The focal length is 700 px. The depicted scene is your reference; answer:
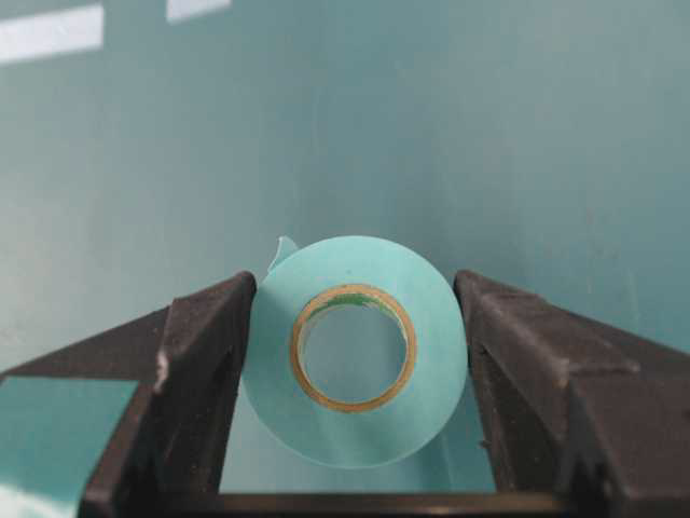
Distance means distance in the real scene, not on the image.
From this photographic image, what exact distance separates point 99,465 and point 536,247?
0.532 ft

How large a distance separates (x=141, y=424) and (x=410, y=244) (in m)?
0.144

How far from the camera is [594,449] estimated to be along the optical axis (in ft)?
0.293

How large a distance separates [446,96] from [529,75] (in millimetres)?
28

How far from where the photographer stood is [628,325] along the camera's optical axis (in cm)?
20.1

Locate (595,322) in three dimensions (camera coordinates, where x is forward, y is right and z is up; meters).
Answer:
(0.117, 0.043, -0.009)

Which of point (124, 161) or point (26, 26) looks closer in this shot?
point (124, 161)

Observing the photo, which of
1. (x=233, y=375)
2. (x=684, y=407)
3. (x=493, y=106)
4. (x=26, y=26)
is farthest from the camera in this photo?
(x=26, y=26)

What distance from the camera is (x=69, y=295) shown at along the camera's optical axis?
23.1 cm

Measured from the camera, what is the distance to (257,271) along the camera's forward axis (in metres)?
0.223

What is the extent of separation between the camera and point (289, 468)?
203mm

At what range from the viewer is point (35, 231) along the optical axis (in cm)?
24.0

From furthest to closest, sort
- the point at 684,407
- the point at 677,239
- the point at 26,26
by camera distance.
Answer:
the point at 26,26 > the point at 677,239 > the point at 684,407

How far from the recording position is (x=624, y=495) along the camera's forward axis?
8.2 centimetres

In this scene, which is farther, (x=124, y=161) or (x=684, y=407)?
(x=124, y=161)

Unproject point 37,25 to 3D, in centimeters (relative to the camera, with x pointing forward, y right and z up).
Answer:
(26.8, -11.6, 9.3)

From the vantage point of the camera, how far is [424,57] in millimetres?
237

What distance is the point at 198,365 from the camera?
0.356 feet

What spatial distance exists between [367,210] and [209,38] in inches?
3.56

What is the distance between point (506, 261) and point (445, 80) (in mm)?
66

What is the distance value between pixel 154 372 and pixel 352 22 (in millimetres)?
185

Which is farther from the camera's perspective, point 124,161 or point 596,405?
point 124,161

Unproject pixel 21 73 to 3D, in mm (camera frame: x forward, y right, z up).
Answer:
(262, -120, 73)
